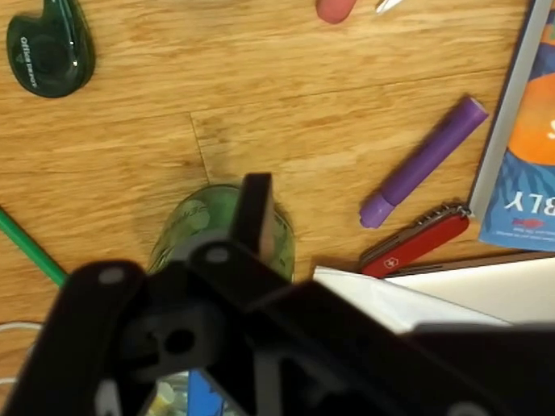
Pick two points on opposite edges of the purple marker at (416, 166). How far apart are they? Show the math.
Actual size: about 11.8 cm
Edge pixels: (360, 223), (479, 104)
Size in pixels = sqrt((479 - 360)^2 + (223 - 104)^2) = 168 px
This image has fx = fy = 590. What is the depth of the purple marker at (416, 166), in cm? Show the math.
Depth = focal length * actual size / size in pixels = 590 * 11.8 / 168 = 41.4 cm
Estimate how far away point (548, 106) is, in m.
0.365
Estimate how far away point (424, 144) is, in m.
0.405
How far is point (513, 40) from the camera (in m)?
0.383
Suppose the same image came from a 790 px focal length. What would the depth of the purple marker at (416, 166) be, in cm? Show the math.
Depth = focal length * actual size / size in pixels = 790 * 11.8 / 168 = 55.5 cm
